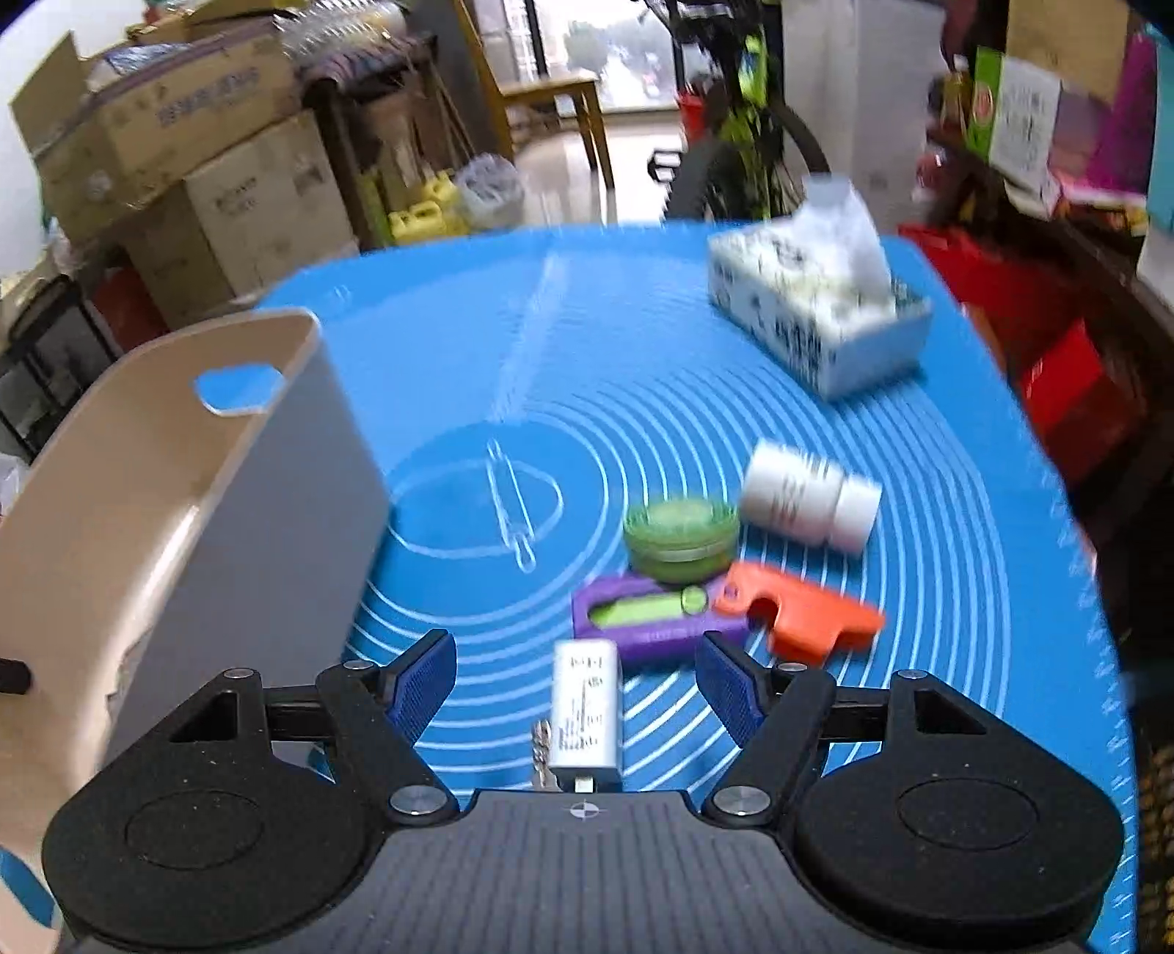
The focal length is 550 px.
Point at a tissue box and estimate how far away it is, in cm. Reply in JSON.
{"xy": [841, 343], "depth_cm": 26.3}
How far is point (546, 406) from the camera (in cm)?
32.6
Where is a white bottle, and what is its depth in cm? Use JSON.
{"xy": [797, 494], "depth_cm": 22.0}
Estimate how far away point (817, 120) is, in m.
1.113
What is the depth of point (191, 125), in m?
0.539
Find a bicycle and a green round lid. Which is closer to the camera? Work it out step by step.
Bicycle: at (768, 190), depth ≈ 71.3 cm
Green round lid: at (690, 528), depth ≈ 21.9 cm
Comparison: 21.9 < 71.3
Answer: green round lid
